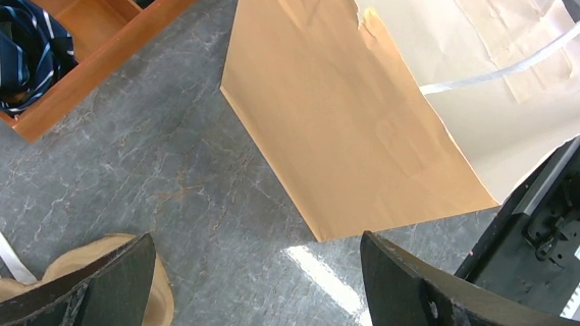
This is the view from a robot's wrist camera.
Distance from the claw tips to the wooden tray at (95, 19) is estimated at 406 millimeters.
The paper bag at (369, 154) is located 144 millimeters from the end effector's fingertips.
